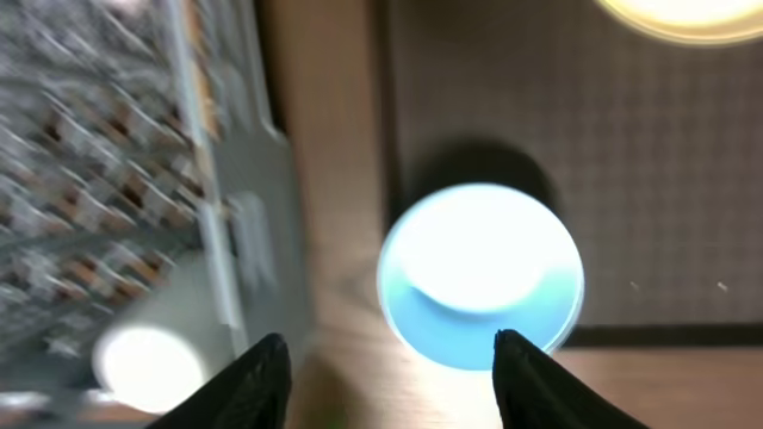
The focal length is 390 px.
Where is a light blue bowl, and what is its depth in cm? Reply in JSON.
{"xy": [448, 329], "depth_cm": 27.0}
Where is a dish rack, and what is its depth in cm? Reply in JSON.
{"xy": [147, 168], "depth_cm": 27.7}
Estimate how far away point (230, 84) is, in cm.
20.7
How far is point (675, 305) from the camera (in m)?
0.265
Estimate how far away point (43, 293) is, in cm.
30.0
